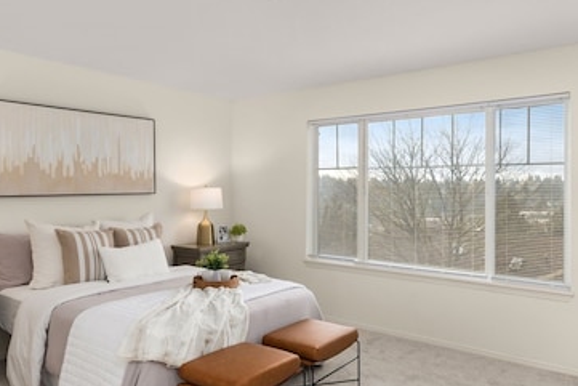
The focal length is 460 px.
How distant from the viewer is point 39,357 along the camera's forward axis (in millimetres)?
2907

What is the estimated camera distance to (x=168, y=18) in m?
3.01

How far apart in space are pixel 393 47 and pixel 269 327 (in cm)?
230

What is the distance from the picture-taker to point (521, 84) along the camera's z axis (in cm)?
375

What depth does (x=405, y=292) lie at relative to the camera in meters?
4.37

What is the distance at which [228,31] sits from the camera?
3240mm

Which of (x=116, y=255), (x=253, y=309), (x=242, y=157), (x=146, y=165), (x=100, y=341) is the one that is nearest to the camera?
(x=100, y=341)

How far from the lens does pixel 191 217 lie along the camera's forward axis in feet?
17.0

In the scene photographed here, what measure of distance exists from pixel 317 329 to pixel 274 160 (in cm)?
259

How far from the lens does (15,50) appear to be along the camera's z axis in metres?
3.67

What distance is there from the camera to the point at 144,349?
94.0 inches

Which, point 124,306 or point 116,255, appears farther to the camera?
point 116,255

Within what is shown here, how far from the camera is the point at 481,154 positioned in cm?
407

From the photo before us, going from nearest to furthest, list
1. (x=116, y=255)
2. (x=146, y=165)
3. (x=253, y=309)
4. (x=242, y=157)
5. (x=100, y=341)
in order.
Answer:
1. (x=100, y=341)
2. (x=253, y=309)
3. (x=116, y=255)
4. (x=146, y=165)
5. (x=242, y=157)

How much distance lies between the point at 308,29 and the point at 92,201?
2563mm

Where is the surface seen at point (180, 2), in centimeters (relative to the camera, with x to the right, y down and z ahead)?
(-66, -115, 276)

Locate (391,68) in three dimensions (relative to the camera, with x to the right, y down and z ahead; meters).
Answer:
(0.93, -1.14, 4.20)

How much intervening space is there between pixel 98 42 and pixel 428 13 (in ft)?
7.94

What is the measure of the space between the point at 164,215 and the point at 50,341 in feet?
7.05

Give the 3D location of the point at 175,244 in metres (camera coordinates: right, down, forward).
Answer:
(-1.25, 0.56, 5.01)

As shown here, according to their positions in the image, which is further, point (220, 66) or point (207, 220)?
point (207, 220)

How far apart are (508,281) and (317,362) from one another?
2.02 metres

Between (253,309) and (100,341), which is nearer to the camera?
(100,341)
